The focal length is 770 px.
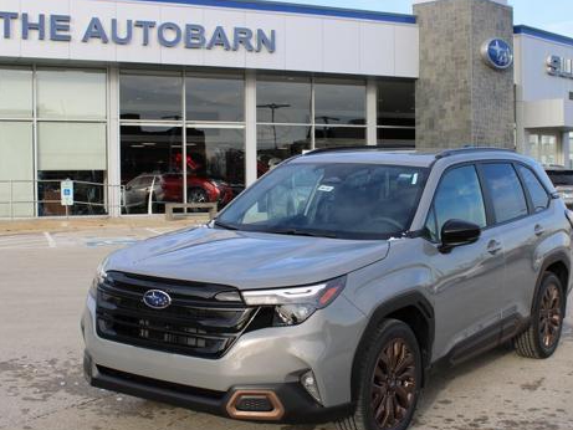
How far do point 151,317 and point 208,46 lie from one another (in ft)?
61.6

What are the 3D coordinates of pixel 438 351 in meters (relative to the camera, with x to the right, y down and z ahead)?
(0.96, 0.86, 4.81)

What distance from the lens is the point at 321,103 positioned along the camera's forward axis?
25.4 m

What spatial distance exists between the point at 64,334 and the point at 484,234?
163 inches

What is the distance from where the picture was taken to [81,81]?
22083 mm

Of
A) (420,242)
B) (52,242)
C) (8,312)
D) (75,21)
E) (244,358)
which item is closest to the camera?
(244,358)

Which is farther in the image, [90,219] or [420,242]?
[90,219]

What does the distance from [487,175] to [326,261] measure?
223cm

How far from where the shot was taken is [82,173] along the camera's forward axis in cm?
2221

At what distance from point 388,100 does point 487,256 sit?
21589 millimetres

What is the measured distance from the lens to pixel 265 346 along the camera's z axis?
386 centimetres

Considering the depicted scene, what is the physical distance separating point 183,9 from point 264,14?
8.01ft

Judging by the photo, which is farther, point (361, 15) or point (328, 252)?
point (361, 15)

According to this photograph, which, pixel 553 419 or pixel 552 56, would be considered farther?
pixel 552 56

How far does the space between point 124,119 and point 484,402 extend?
18.7 metres

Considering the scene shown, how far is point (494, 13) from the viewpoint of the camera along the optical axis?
82.3 feet

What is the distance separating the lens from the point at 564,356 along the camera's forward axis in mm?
6634

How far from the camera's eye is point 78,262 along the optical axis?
13.1 m

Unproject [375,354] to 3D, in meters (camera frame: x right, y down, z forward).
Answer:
(0.49, 0.77, 4.18)

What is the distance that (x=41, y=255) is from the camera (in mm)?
14189

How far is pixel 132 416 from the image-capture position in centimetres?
496

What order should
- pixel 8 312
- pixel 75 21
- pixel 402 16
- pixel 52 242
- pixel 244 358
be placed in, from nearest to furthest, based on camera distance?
pixel 244 358 < pixel 8 312 < pixel 52 242 < pixel 75 21 < pixel 402 16

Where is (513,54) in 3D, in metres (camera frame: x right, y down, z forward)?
(8.13, -5.75, 27.08)
